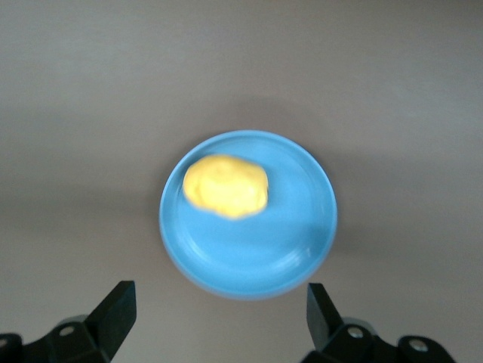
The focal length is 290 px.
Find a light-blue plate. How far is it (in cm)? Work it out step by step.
Location: (259, 256)
Opposite edges: (159, 214), (336, 214)
Size in the image = 336 - 159 = 177 px
Real size ~ 19.8 cm
Distance from the camera = focal length * real size / size in the image = 290 * 19.8 / 177 = 32.4 cm
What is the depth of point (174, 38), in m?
0.304
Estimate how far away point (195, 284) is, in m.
0.371
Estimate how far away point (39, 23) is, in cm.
30.1
